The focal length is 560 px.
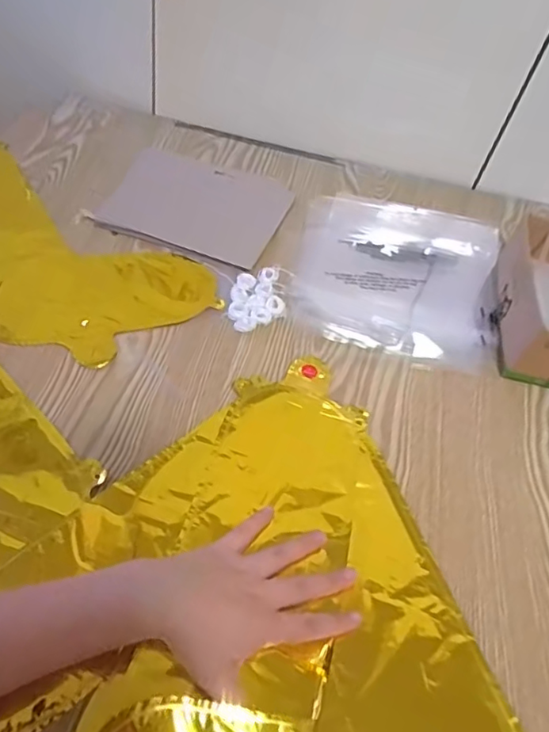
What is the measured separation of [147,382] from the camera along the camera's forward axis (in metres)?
0.513

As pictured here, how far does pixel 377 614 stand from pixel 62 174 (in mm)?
623

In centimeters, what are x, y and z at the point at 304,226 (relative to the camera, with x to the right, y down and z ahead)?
(3.2, -17.0, 69.8)

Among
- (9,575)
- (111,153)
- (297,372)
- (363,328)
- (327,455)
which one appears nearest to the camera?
(9,575)

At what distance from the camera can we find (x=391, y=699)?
38.1cm

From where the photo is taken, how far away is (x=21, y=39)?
1.117 m

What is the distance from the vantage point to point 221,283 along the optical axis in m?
0.607

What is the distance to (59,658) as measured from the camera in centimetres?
31.3

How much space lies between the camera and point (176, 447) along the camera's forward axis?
18.53 inches

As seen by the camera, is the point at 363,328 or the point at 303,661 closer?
the point at 303,661

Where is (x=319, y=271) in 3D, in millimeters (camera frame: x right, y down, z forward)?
(46, -106, 646)

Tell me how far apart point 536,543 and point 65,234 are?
1.835 ft

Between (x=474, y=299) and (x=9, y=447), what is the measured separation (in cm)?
51.5

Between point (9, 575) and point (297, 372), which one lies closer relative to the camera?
point (9, 575)

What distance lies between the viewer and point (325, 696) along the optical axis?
0.370 meters

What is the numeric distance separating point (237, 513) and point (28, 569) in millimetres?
163

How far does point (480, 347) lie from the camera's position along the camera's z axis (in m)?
0.614

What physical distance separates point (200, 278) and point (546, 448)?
37.0 centimetres

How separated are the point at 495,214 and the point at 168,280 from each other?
456mm

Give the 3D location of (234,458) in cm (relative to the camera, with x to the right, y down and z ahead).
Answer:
(-3.7, 7.9, 47.4)

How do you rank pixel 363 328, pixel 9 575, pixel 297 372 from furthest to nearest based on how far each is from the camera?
pixel 363 328 → pixel 297 372 → pixel 9 575

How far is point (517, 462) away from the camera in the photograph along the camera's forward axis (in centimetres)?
52.6

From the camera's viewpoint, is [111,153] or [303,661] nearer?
[303,661]
